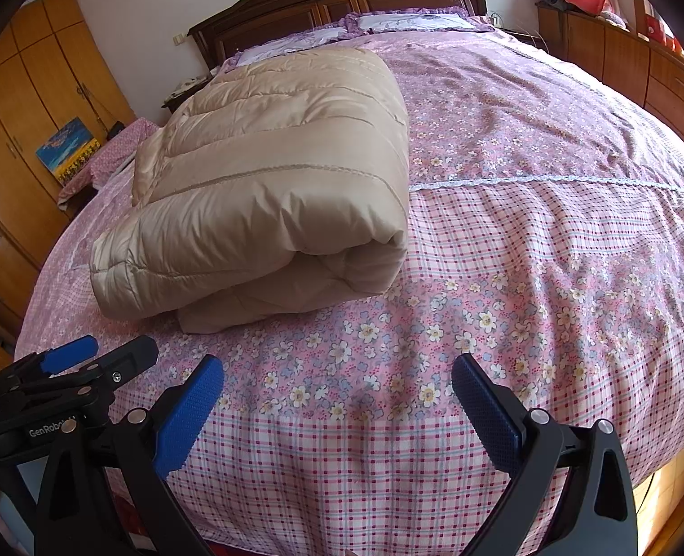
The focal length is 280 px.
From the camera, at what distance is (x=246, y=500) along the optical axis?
10.3cm

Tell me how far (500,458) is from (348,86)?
0.205 metres

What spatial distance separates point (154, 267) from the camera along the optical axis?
0.121 m

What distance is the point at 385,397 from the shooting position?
11.9 cm

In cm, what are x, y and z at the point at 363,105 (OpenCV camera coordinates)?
(1.3, -10.1, 14.0)

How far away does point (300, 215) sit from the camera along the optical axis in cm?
10.1

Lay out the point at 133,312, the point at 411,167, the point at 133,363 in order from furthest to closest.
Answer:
the point at 411,167, the point at 133,312, the point at 133,363

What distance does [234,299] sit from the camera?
141mm

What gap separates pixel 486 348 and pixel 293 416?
99mm

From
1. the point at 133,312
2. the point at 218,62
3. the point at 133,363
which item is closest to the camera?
the point at 133,363

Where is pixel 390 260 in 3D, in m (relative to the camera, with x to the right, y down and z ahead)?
(0.020, -0.007, 0.111)

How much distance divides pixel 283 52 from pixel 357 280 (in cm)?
155.0

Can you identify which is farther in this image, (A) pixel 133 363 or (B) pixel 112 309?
(B) pixel 112 309

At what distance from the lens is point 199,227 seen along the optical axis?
11.0 centimetres

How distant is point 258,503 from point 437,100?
1.508 feet

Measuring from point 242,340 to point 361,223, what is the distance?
0.102 metres

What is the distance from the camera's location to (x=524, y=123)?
0.242m

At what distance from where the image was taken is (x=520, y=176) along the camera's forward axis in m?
0.193

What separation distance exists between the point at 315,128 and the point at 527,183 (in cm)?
18.1

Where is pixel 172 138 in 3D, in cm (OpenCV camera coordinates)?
(-13.9, -11.6, 17.8)

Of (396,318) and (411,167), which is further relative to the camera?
(411,167)

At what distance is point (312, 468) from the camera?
0.108m

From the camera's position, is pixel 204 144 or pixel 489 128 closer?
pixel 204 144
